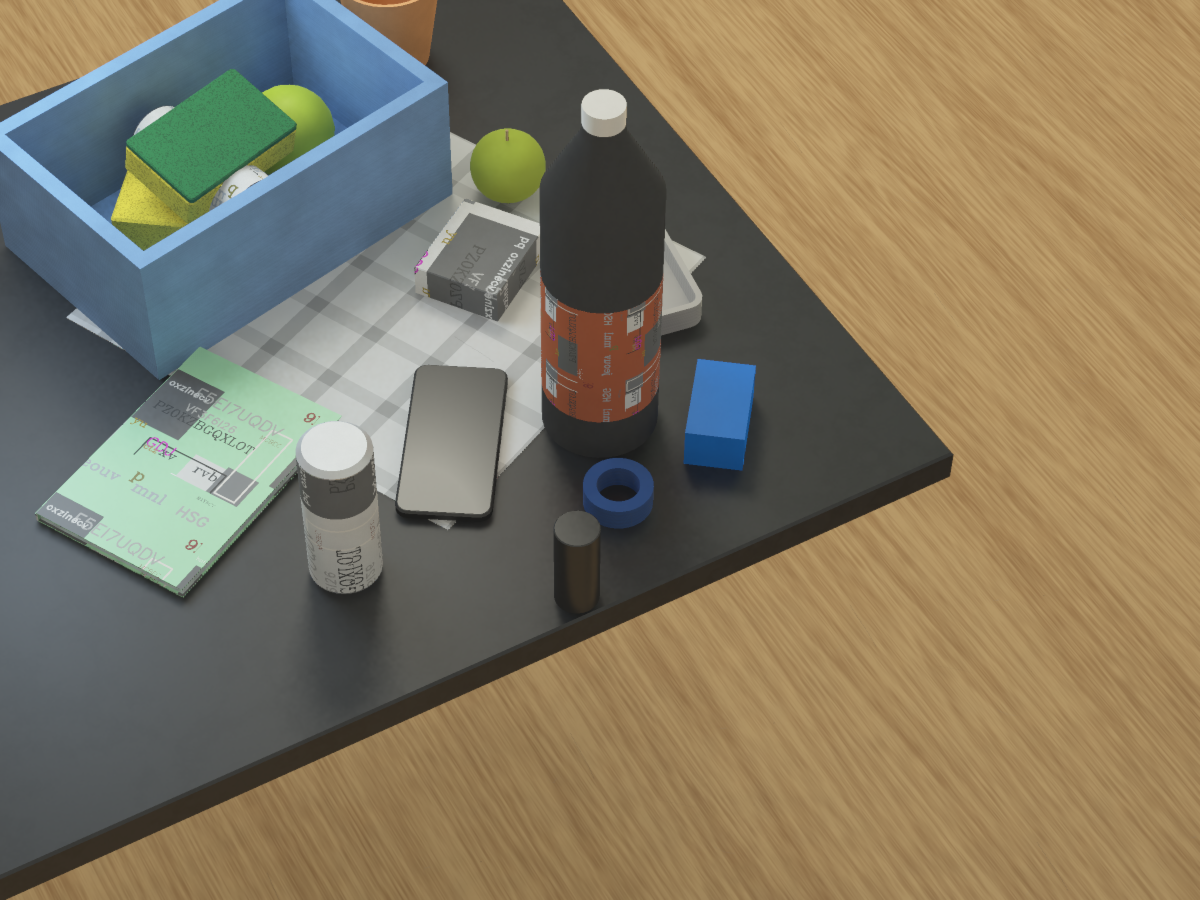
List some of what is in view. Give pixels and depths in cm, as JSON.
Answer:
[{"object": "box", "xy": [479, 260], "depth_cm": 207.9}, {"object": "sponge", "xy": [209, 143], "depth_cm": 206.1}]

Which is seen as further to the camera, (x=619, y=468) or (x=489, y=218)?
(x=489, y=218)

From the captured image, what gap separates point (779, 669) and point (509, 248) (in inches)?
34.52

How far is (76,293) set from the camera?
2.065m

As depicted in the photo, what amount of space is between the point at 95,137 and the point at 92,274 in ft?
0.484

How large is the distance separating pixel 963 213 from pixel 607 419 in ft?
4.695

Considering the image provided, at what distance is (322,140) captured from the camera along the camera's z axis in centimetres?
213.9

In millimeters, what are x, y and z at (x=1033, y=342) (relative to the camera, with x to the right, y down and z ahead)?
(512, -127, 3144)

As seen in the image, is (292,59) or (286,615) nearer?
(286,615)

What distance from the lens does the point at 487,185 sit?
2.132 metres

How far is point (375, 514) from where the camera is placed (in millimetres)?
1857

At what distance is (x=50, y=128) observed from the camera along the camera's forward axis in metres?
2.068

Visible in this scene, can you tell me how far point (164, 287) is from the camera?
77.71 inches

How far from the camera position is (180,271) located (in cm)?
197.6

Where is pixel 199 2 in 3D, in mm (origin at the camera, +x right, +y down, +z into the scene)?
(-532, -595, 3537)

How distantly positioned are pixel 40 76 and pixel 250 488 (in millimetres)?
1639

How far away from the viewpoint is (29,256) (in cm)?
209.9
